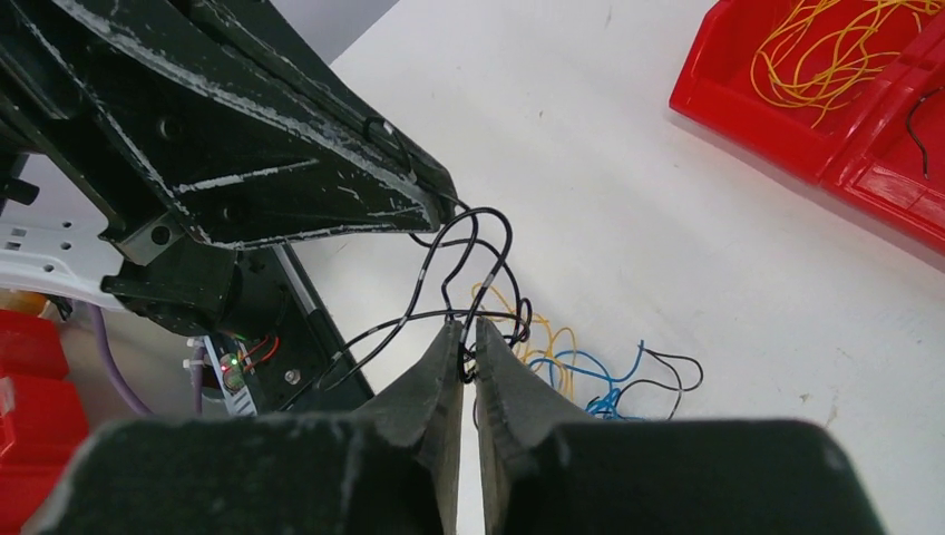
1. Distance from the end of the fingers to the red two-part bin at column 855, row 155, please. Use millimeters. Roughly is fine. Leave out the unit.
279
